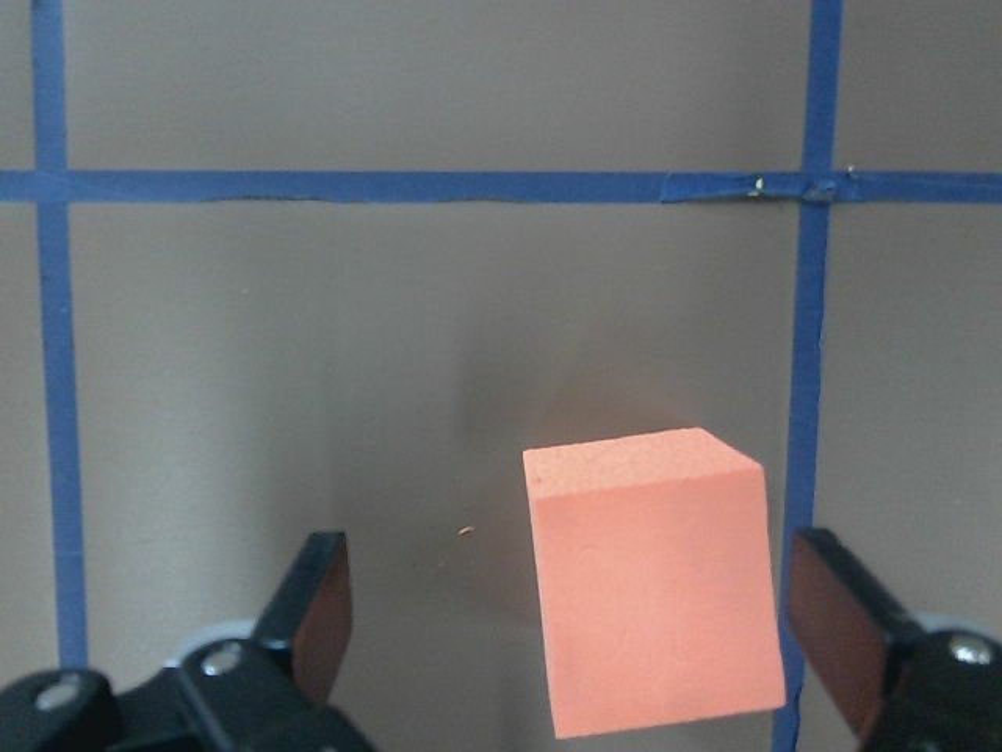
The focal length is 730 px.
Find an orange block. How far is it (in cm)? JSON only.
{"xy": [648, 524], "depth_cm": 18.2}
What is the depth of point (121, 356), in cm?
23.4
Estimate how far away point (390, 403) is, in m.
0.238
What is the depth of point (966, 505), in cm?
24.5
